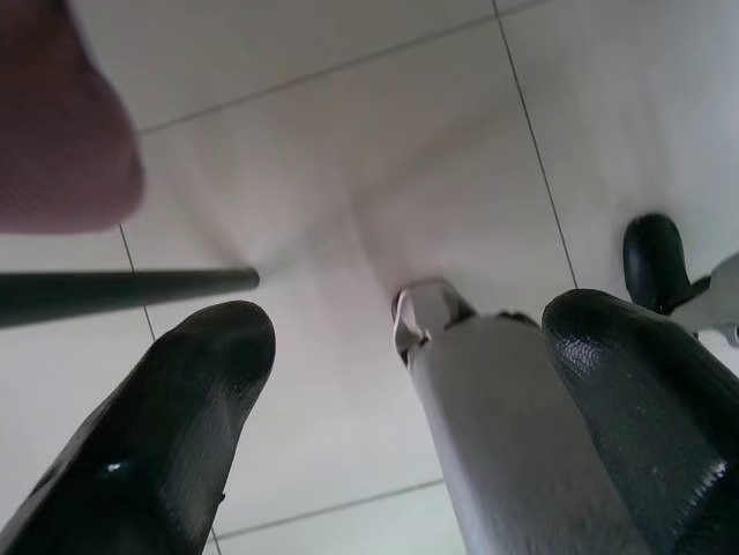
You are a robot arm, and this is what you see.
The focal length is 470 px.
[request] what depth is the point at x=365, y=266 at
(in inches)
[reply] 24.7 in
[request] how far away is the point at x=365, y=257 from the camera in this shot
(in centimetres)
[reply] 62.7 cm
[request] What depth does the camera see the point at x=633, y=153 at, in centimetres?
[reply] 60.1 cm
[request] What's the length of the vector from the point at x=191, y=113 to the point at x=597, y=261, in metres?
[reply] 0.572 m
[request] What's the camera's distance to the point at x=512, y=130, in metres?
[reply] 0.606 m
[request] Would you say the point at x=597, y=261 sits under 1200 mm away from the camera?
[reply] Yep
